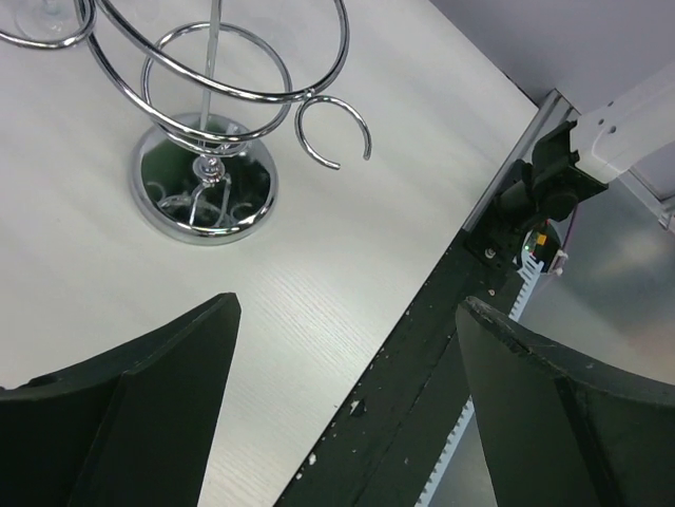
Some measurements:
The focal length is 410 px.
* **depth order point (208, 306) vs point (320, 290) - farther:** Point (320, 290).
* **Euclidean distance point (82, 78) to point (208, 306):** 0.415 meters.
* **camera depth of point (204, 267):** 0.403 meters.
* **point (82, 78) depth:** 0.419 meters.
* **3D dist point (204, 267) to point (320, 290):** 0.121 meters.
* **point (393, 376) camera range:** 0.439 meters.
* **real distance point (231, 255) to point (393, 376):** 0.212 meters.
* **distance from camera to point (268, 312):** 0.413 meters.
